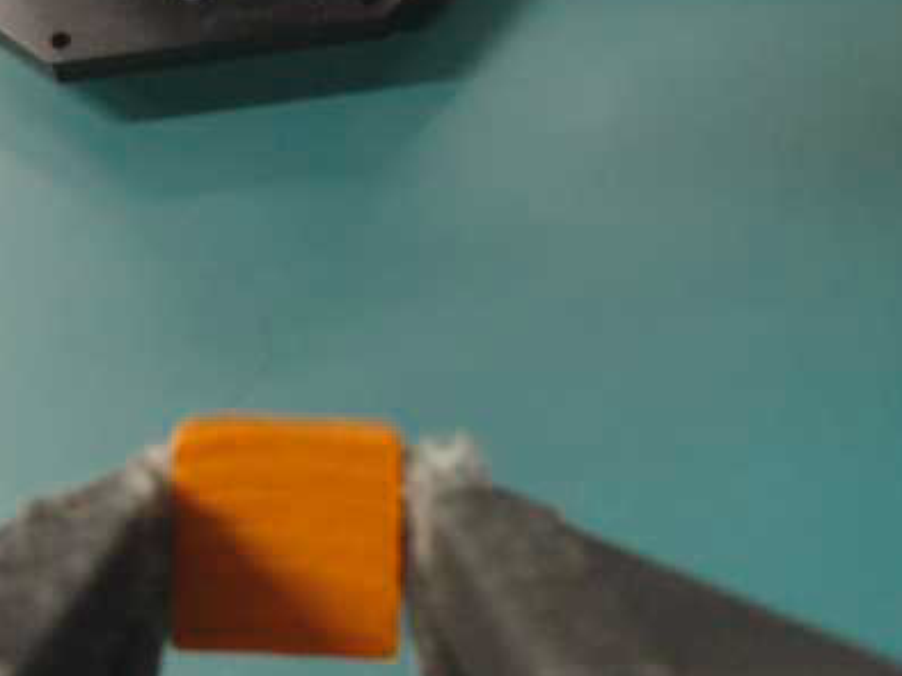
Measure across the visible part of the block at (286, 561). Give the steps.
Actual span ≈ 2.3 cm
Edge pixels: (286, 420), (286, 654)
Apparent span = 654 − 420 = 234 px
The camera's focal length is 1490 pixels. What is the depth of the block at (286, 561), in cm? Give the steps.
Depth = focal length × actual span ÷ apparent span = 1490 × 2.3 ÷ 234 = 14.6 cm
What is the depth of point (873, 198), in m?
0.33
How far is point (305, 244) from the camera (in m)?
0.33
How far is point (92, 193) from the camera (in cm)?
34.2
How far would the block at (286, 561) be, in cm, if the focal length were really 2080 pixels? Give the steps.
Depth = focal length × actual span ÷ apparent span = 2080 × 2.3 ÷ 234 = 20.4 cm
